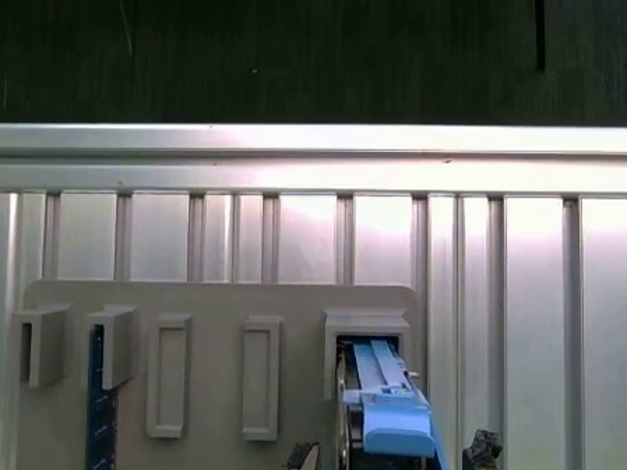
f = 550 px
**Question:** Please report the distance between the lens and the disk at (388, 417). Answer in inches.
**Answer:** 5.5 in.

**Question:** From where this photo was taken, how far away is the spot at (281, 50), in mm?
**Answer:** 1084 mm.

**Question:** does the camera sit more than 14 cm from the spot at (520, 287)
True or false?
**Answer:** True.

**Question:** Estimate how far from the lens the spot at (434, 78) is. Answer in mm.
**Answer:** 1062 mm.

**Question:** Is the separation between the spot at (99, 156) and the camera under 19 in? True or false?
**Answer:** True.

